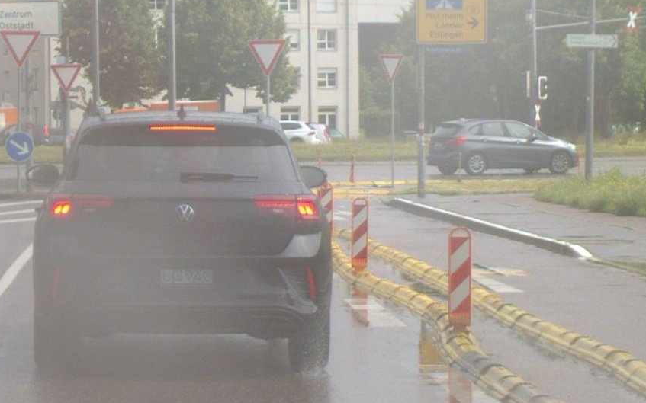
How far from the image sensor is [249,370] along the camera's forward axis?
48.4 feet

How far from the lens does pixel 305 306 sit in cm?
1481

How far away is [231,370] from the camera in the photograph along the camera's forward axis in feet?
48.6

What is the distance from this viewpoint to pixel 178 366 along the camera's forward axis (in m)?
14.6

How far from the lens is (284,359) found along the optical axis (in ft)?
47.9

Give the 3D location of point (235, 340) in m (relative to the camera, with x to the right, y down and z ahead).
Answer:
(-0.50, 0.78, 14.82)

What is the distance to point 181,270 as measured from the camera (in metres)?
14.6

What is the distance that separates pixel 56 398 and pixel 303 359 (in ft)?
4.61

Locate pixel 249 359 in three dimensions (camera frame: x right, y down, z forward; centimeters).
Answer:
(-41, 88, 1469)

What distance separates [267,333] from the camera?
579 inches

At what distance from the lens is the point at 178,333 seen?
48.4 feet

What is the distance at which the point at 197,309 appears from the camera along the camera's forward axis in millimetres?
14452

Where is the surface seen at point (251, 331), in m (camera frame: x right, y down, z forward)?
(-0.40, 0.73, 14.77)

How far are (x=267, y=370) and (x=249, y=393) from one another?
168 mm
